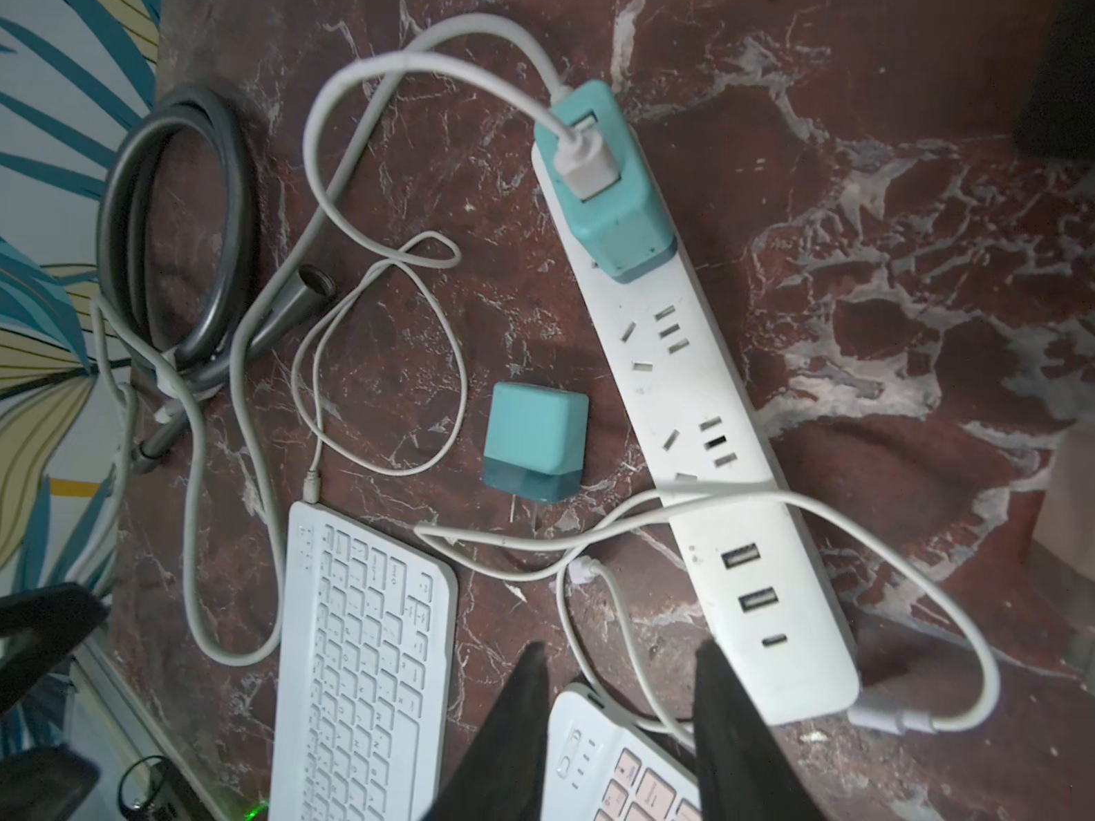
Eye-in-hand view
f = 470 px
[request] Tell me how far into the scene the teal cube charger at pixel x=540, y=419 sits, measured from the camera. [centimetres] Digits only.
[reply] 19.8
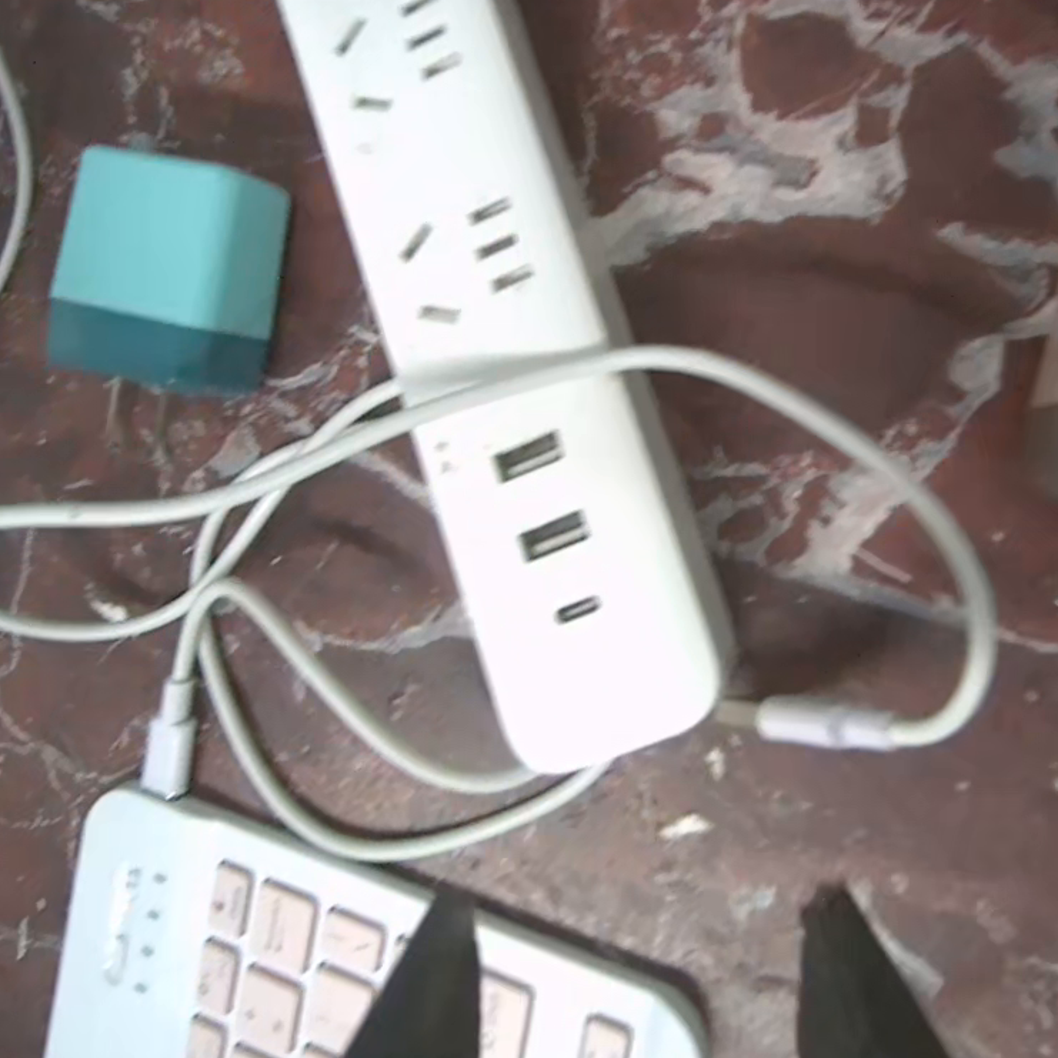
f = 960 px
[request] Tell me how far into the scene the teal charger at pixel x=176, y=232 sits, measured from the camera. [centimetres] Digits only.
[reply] 19.9
